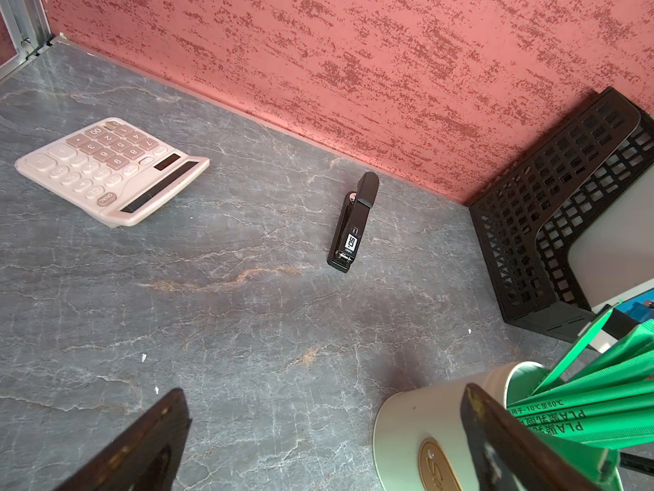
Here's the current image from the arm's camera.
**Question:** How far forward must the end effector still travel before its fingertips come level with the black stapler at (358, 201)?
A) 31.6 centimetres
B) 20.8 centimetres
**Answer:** A) 31.6 centimetres

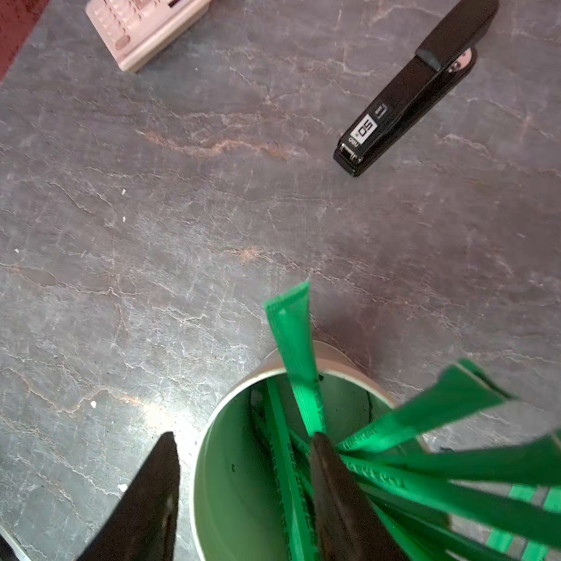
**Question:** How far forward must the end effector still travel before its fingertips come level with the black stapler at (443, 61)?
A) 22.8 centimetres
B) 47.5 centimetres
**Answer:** A) 22.8 centimetres

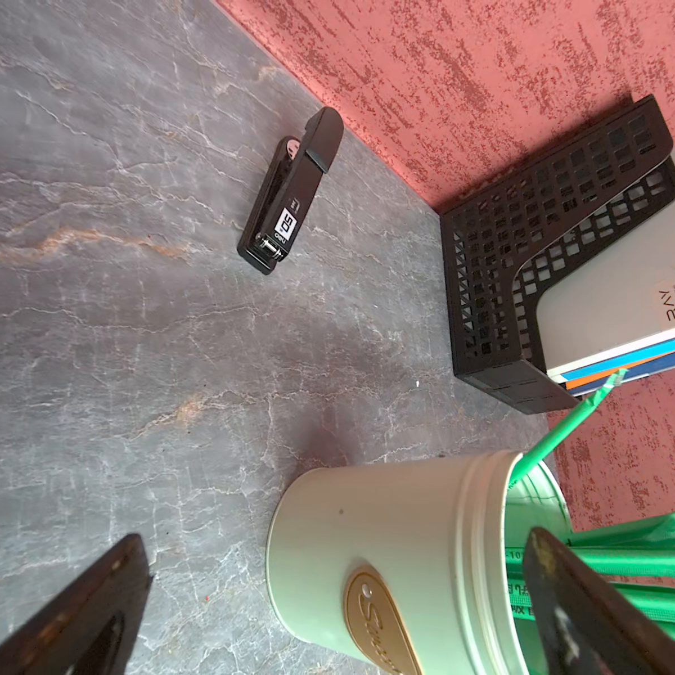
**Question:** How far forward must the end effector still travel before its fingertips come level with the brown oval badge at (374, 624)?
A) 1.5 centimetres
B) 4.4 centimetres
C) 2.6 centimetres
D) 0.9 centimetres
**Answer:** B) 4.4 centimetres

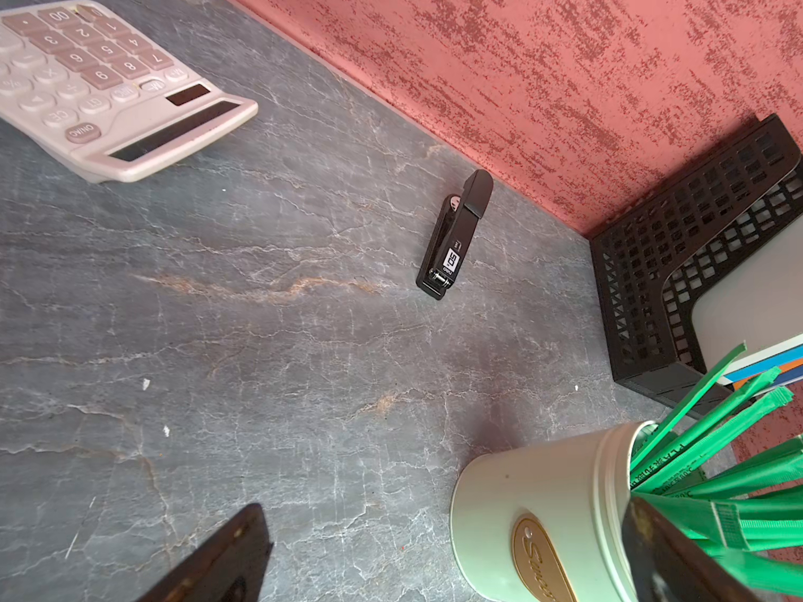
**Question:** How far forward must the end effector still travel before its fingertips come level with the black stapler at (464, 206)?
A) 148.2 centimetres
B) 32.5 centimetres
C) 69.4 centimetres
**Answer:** B) 32.5 centimetres

